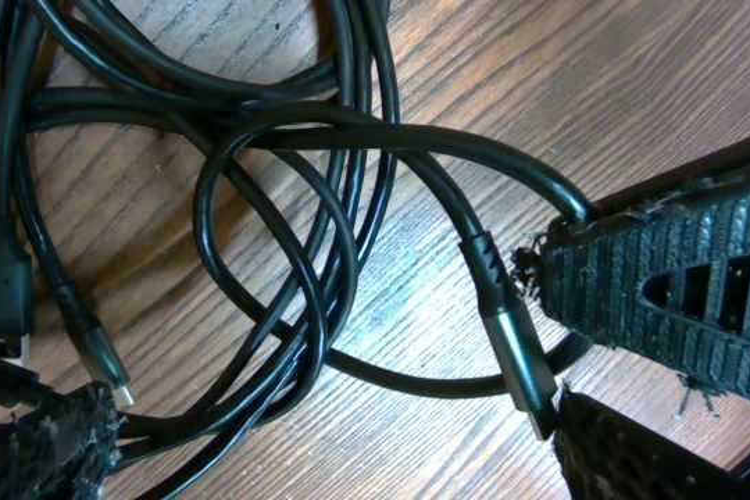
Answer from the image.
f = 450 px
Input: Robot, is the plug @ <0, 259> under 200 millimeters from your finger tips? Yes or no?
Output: Yes
